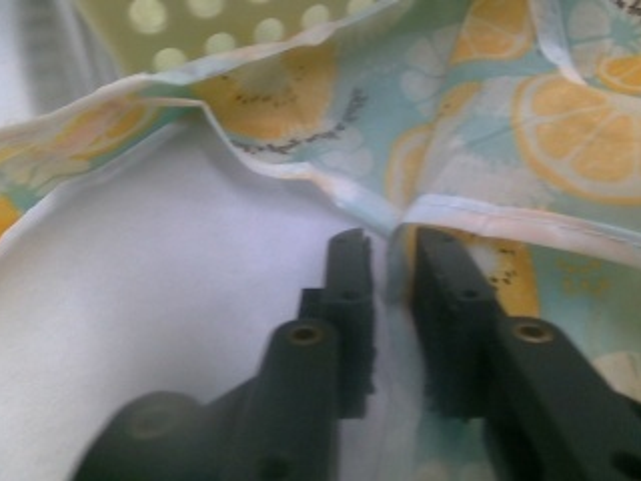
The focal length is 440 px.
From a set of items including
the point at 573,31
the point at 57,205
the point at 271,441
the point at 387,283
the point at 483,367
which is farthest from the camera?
the point at 573,31

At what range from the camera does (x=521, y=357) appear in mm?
63

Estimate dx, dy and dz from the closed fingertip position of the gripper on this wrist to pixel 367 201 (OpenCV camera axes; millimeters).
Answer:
(-4, -17, 4)

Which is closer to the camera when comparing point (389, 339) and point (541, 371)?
point (541, 371)

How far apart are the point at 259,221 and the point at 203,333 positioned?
3.2 cm

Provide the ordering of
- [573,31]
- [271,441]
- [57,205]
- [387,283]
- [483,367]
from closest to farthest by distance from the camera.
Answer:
[271,441] → [483,367] → [387,283] → [57,205] → [573,31]

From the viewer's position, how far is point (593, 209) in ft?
0.363

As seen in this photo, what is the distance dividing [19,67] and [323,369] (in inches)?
6.93

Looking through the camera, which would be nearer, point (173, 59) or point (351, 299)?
point (351, 299)

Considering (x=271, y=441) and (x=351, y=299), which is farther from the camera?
(x=351, y=299)

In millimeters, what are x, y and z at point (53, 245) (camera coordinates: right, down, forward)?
(-75, 1, 128)

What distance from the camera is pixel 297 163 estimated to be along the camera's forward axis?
12.6cm

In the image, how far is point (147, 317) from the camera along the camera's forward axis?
116 millimetres

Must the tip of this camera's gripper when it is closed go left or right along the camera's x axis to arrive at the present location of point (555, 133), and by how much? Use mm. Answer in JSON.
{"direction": "right", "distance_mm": 55}

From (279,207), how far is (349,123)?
4.2 centimetres

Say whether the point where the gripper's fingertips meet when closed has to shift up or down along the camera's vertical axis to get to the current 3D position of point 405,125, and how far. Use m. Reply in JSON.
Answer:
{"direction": "up", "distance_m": 0.043}

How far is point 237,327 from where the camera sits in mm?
112

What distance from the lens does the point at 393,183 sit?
4.76 inches

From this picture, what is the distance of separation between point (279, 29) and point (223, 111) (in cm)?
2.9

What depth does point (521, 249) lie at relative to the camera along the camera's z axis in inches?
4.08

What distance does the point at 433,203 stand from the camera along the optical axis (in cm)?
11.3

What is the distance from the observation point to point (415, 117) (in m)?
0.138

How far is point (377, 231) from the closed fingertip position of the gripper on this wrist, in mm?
9

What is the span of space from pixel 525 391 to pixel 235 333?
0.073 m

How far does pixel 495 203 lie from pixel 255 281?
2.59 inches

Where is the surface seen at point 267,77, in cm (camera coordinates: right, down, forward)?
(-1.6, -5.1, 13.6)

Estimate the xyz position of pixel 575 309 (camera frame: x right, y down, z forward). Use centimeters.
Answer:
(5.6, 1.5, 9.1)
